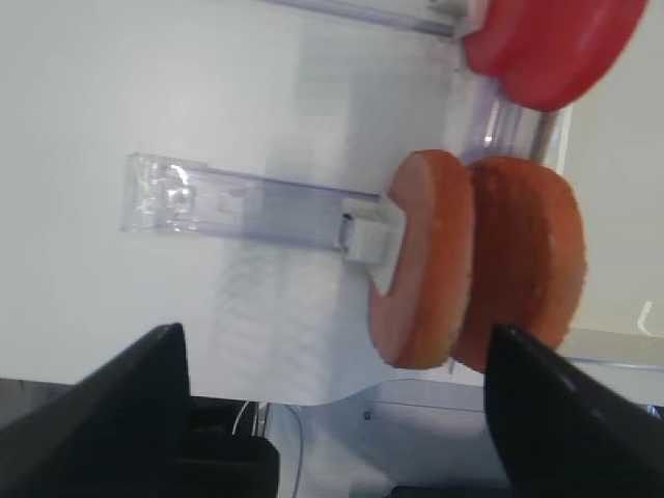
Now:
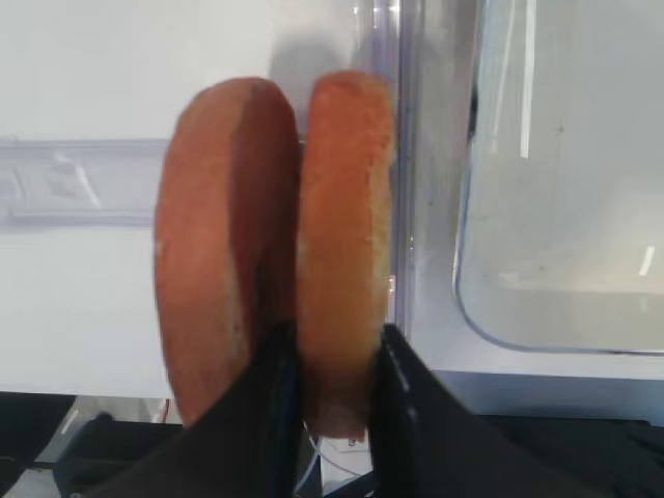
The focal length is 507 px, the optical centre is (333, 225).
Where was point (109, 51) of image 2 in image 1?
[302, 119]
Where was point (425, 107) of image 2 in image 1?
hidden
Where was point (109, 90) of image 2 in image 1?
[292, 144]
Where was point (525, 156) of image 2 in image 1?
hidden
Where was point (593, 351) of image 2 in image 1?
hidden
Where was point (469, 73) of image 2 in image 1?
hidden
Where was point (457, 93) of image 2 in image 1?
hidden
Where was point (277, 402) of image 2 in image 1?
on the gripper
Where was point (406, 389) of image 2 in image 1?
on the gripper
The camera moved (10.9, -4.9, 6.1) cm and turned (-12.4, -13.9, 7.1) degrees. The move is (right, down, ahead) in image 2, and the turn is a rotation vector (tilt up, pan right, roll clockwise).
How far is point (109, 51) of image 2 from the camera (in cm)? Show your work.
Match in image 1: (302, 119)
Lens distortion: small
Corrected for the turn = (302, 119) rotated by (12.4, 13.9, -7.1) degrees = (407, -8)
Disparity in x = 407 - 109 = 298 px
Pixels from centre = 407 - 333 = 74 px
Depth = (focal length * move right - pixels from centre * move ahead) / disparity = (507 * 10.9 - 74 * 6.1) / 298 = (5526.3 - 451.4) / 298 = 5074.9 / 298 = 17.0 cm
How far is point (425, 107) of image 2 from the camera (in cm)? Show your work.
Match in image 1: hidden, so can't triangulate
Depth: about 16.9 cm
